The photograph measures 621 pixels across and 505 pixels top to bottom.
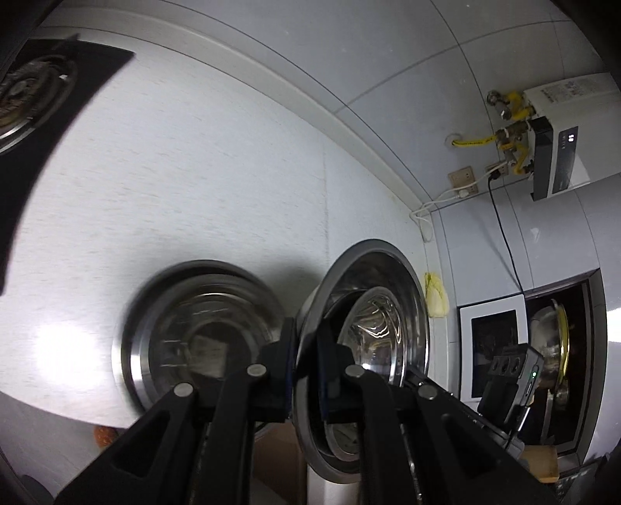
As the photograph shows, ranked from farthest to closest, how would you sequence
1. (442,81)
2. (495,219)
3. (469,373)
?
(495,219)
(469,373)
(442,81)

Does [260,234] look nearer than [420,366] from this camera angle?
No

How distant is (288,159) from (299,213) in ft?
0.336

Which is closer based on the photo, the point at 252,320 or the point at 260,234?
the point at 252,320

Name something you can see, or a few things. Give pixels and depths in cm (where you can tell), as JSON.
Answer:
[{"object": "white speckled counter", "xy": [202, 186], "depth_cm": 26.5}, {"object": "smaller steel bowl", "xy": [377, 330], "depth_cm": 17.9}, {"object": "gas stove", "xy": [35, 89]}, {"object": "yellow cabbage leaf", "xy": [437, 295], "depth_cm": 67.7}, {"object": "water heater", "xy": [555, 135]}]

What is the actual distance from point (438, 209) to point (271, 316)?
820 millimetres

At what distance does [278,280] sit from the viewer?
31.7 cm

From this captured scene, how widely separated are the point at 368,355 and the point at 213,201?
0.244 m

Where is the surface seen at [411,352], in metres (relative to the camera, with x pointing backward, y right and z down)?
(-0.187, 0.092, 0.080)

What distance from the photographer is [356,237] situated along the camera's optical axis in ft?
1.570

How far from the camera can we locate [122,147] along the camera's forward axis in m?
0.193

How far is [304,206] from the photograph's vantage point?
0.388 m

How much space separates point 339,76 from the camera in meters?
0.360

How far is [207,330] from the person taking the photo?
0.679ft

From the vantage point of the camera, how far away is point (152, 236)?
211 mm

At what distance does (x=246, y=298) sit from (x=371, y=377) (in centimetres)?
17.4

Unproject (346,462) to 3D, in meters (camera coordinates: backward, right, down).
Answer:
(-0.106, 0.023, 0.122)

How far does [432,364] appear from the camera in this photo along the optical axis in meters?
0.666
